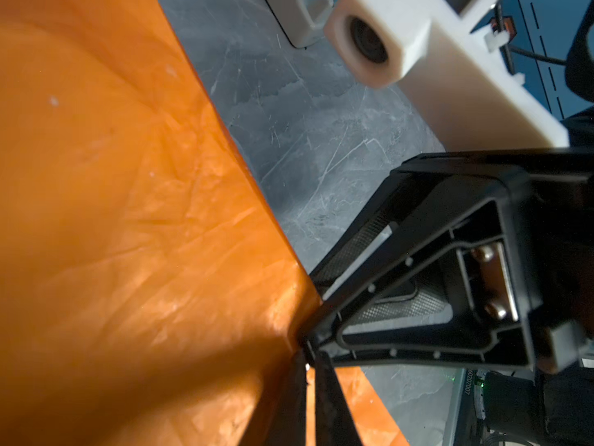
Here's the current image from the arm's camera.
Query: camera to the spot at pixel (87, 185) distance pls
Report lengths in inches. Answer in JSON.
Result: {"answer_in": 2.4}
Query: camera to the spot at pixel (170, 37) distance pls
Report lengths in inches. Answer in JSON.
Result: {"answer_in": 3.0}
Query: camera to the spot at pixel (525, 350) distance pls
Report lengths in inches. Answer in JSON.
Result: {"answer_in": 3.7}
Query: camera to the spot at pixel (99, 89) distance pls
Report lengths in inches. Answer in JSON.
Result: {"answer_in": 2.5}
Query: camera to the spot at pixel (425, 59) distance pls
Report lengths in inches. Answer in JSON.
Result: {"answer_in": 3.7}
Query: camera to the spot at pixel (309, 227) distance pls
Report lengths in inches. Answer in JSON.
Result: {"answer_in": 8.5}
